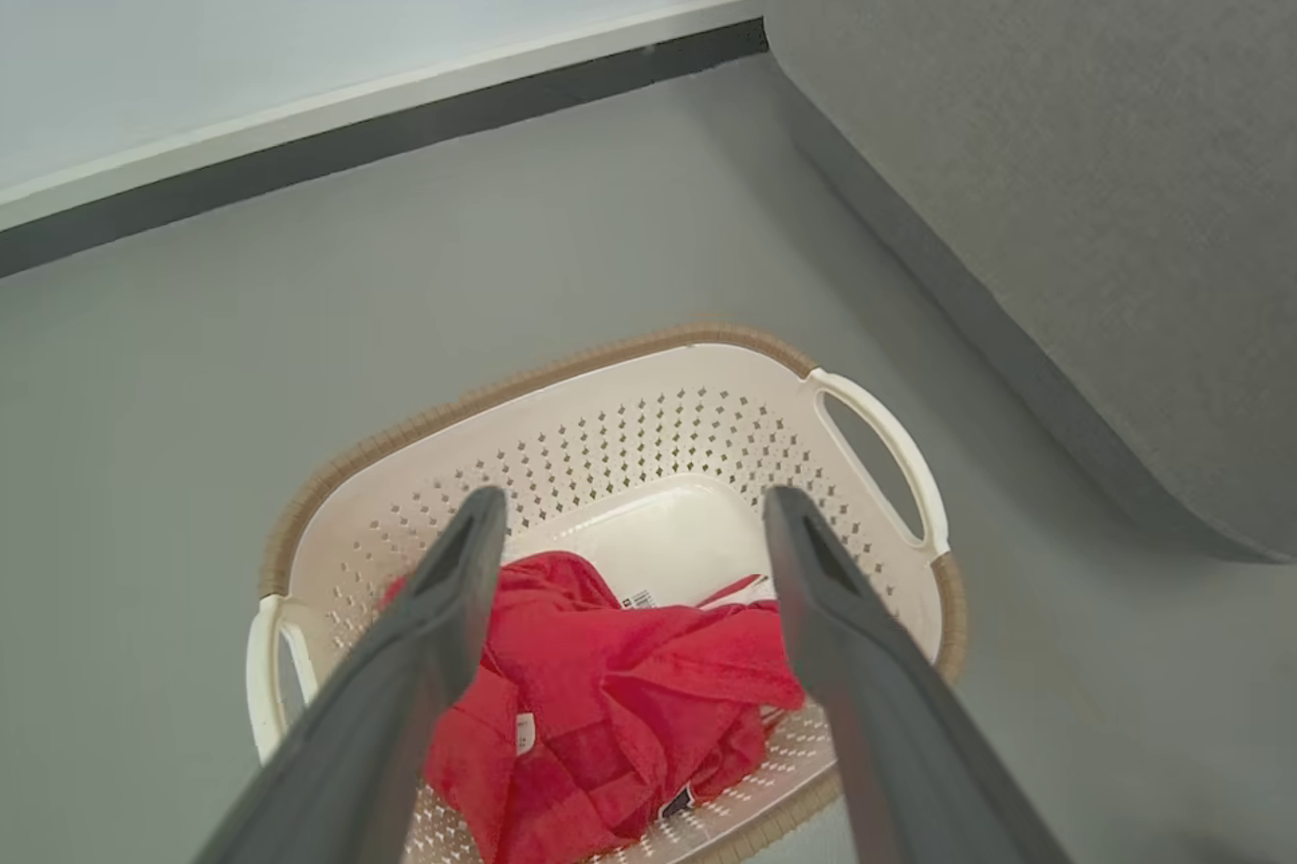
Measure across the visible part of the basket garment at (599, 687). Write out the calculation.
Actual span ≈ 16.3 cm
Edge pixels: (549, 551), (650, 824)
Span in the image = √((650 - 549)² + (824 - 551)²) = 291 px
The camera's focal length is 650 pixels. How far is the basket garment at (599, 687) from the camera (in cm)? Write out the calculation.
Distance = focal length × actual span / span in the image = 650 × 16.3 / 291 = 36.4 cm
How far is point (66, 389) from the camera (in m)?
0.475
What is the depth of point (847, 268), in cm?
58.7
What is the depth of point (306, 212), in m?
0.562
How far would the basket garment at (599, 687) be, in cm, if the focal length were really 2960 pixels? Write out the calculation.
Distance = focal length × actual span / span in the image = 2960 × 16.3 / 291 = 165.8 cm
